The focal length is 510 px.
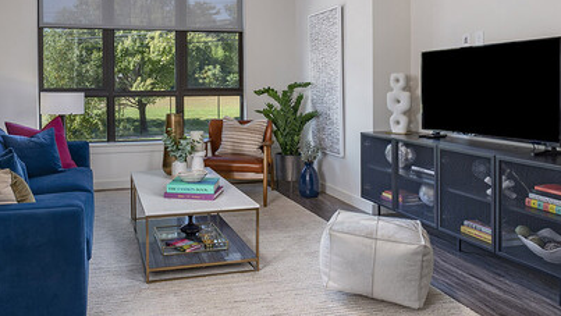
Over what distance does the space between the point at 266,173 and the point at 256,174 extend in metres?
0.18

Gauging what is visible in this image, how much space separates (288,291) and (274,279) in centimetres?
19

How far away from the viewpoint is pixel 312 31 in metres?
5.80

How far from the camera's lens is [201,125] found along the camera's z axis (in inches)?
240

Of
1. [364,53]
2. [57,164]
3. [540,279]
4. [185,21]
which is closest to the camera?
[540,279]

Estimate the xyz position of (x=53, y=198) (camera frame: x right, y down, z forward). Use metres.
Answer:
(-1.38, 0.25, 3.00)

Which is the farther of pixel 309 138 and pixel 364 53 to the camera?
pixel 309 138

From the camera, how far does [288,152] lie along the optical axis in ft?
18.8

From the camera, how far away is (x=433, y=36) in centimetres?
443

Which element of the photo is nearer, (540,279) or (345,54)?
(540,279)

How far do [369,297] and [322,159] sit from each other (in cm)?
306

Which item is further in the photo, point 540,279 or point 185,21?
point 185,21

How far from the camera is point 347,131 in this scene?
17.1 ft

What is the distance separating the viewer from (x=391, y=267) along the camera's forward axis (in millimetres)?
2683

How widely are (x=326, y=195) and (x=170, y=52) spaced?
7.99ft

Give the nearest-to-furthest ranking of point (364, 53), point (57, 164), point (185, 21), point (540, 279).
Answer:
point (540, 279) < point (57, 164) < point (364, 53) < point (185, 21)

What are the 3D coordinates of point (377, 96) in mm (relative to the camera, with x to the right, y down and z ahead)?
(865, -556, 4697)

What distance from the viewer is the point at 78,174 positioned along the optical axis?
3792 mm

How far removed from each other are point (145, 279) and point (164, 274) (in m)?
0.12

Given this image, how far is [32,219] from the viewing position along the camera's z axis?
84.1 inches

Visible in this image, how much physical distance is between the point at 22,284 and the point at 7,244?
0.64ft

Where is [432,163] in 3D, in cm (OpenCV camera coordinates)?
(107, 3, 379)

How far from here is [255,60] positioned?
618 centimetres
